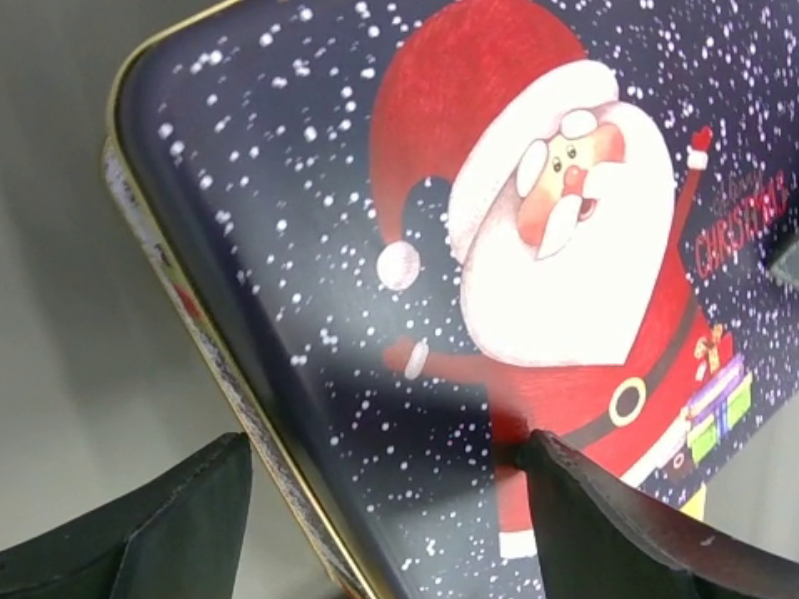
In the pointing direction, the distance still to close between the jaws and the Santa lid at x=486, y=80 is 26 millimetres.
